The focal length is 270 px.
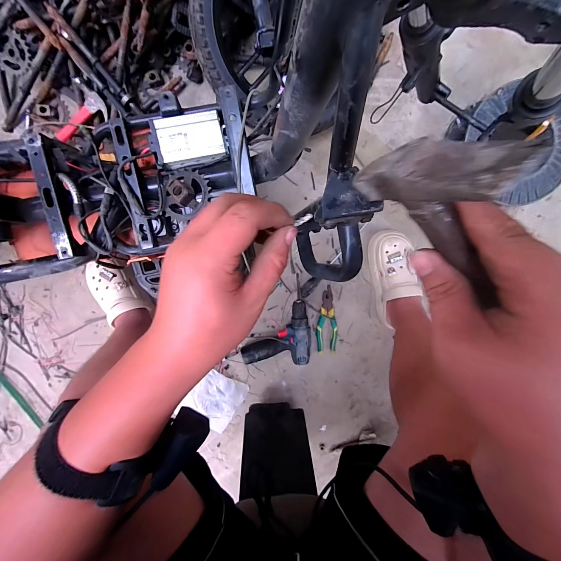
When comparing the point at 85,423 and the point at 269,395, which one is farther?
the point at 269,395

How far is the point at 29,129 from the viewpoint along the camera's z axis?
2.211 ft

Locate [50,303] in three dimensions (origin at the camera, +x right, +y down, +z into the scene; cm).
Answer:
(-63.1, 6.2, 75.2)

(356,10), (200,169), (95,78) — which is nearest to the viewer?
(356,10)

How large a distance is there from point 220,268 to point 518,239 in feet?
0.499

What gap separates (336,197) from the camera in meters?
0.221

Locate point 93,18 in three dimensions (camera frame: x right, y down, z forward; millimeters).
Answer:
(-407, -570, 598)

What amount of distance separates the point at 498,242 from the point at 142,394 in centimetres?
23.2

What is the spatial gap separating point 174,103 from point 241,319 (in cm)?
39.8

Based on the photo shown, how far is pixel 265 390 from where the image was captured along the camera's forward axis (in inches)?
32.91

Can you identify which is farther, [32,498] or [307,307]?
[307,307]

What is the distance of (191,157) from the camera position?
43.7cm

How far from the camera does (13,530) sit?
19.4 cm

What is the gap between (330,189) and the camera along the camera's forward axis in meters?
0.220

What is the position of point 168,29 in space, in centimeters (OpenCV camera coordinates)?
(-24.9, -55.8, 60.9)

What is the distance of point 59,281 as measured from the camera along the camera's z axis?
0.755 metres

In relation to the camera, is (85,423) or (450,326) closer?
(450,326)

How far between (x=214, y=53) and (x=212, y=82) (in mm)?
47

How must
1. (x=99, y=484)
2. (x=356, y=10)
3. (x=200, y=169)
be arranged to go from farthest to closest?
(x=200, y=169)
(x=99, y=484)
(x=356, y=10)

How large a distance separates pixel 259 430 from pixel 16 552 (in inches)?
21.99

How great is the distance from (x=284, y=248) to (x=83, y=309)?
766mm

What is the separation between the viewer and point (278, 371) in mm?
823

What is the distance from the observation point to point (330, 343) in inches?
31.48
